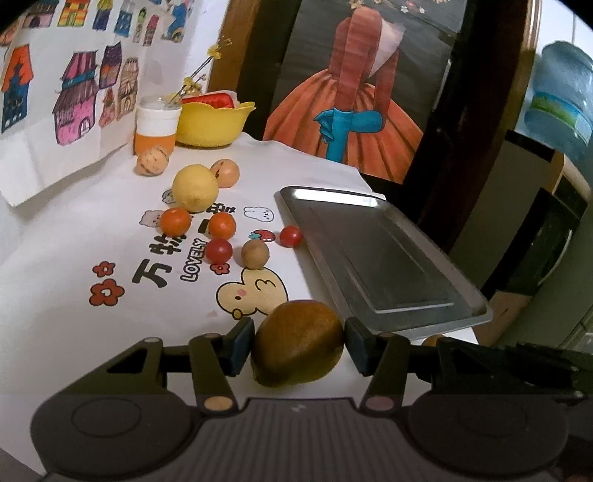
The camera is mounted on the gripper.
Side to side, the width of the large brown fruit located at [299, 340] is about 4 centimetres.
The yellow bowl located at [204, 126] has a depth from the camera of 47 centimetres.
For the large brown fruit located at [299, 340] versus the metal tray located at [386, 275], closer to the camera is the large brown fruit.
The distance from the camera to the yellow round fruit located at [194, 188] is 28 centimetres.
